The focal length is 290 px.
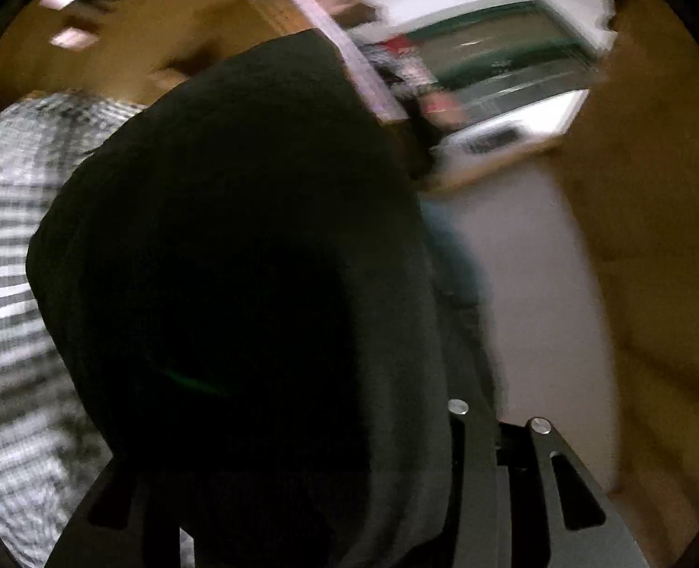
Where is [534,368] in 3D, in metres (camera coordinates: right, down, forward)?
(0.796, 0.358, 1.000)

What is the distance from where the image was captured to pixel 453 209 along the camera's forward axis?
117.0 cm

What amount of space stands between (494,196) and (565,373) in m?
0.841

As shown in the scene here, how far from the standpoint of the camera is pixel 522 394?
3.330 feet

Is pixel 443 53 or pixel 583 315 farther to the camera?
pixel 443 53

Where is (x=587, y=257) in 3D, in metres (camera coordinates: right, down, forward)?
(1.025, -0.116, 0.905)

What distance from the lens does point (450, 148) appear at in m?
1.127

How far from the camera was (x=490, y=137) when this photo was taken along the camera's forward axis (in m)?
1.036

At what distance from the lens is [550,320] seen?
982 mm

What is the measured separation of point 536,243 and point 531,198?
0.198m

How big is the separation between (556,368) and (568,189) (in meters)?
0.767

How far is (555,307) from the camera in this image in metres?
0.974

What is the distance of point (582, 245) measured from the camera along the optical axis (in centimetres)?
91.6

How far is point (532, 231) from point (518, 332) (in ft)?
1.416

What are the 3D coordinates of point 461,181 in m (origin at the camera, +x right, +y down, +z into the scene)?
(0.483, -0.442, 1.105)

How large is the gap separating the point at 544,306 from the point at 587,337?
26.7cm

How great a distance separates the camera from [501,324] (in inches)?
42.38

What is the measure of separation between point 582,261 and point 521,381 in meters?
0.583

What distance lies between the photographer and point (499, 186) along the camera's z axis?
3.521ft
